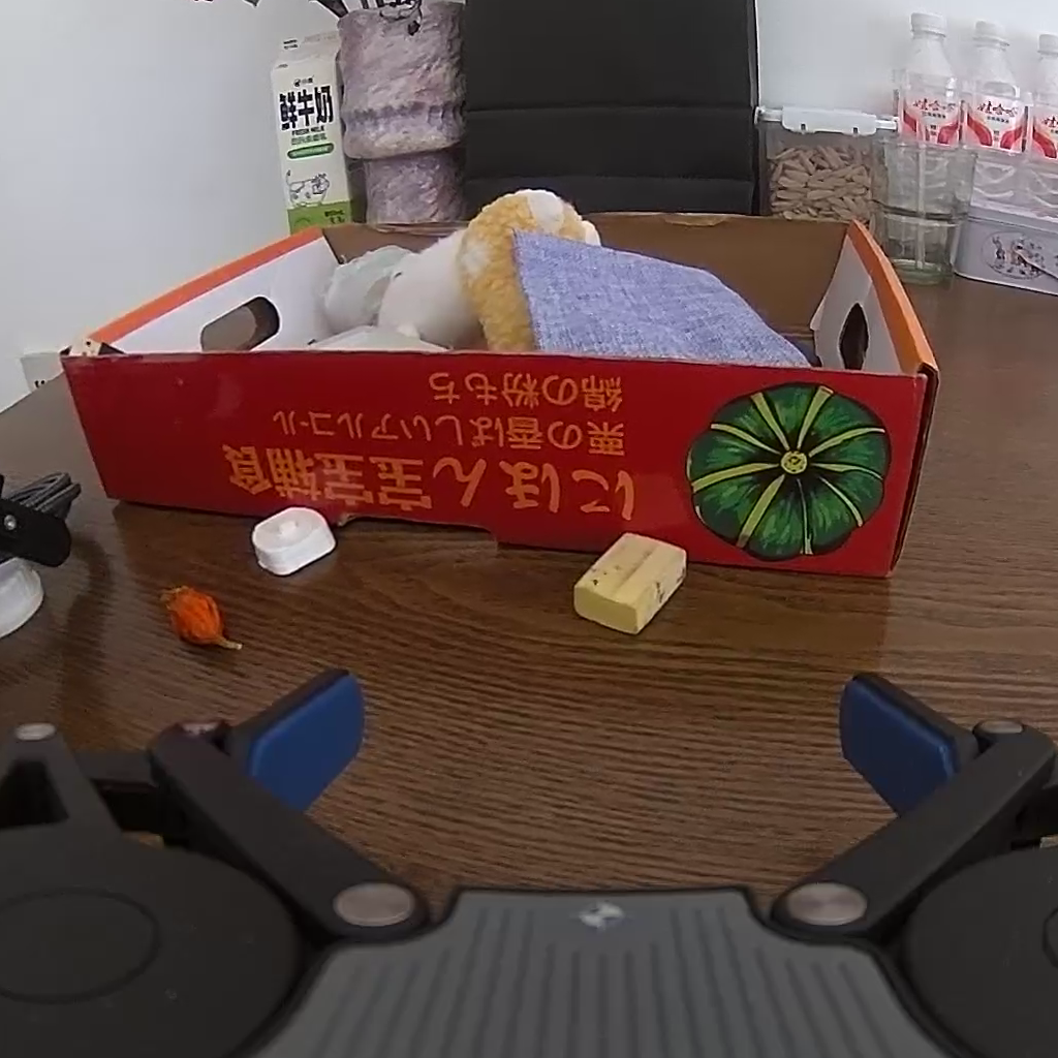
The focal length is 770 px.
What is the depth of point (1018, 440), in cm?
31.6
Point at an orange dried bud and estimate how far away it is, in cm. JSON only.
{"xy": [195, 615], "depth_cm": 21.3}
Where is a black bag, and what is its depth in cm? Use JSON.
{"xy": [614, 52], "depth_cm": 56.2}
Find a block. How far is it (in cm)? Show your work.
Position in the image: (631, 568)
Opposite edges: (593, 622), (667, 543)
Apparent span = √((667 − 593)² + (622 − 543)²) = 108 px
Physical span ≈ 3.4 cm
Distance = focal length × physical span / apparent span = 770 × 3.4 / 108 = 24.2 cm
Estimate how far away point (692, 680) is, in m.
0.202
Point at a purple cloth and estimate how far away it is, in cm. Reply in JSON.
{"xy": [634, 310], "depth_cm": 29.0}
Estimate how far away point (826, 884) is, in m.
0.058
